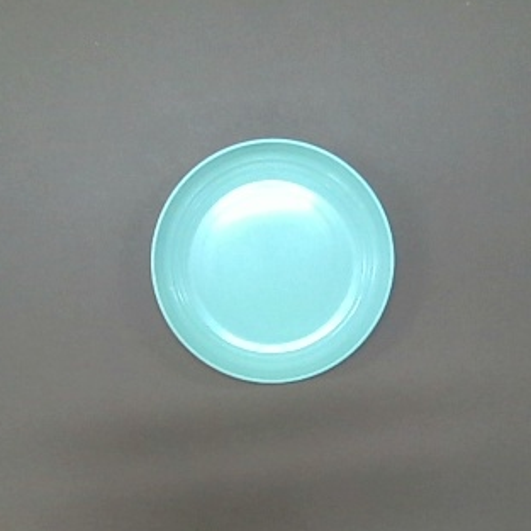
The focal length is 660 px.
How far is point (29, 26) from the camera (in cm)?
53.5
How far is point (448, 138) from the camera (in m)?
0.544
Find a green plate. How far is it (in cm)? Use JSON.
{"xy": [272, 262], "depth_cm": 55.4}
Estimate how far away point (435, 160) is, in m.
0.546
